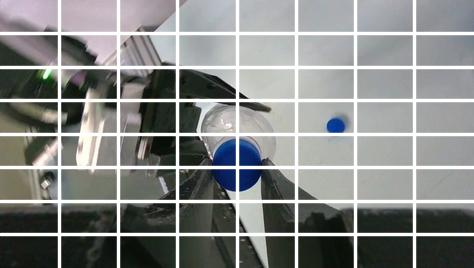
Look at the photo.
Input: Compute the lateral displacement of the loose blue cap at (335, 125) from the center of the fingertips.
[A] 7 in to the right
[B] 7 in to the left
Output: A
